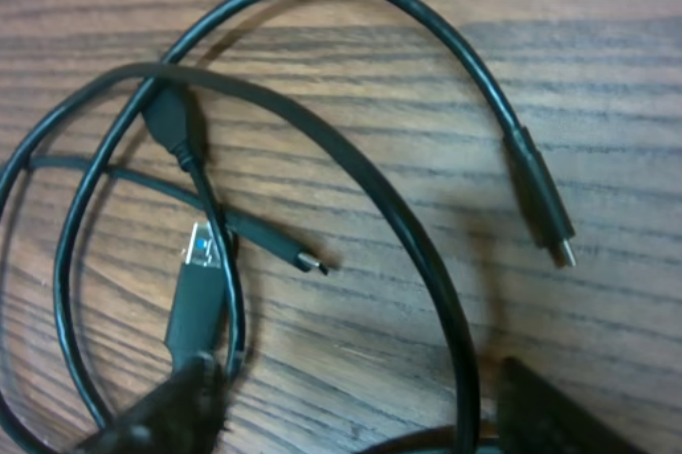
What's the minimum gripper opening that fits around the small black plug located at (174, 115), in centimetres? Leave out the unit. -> 1.7
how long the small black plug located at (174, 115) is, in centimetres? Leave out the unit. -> 2.4
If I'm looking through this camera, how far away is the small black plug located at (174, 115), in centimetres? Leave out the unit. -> 13.7
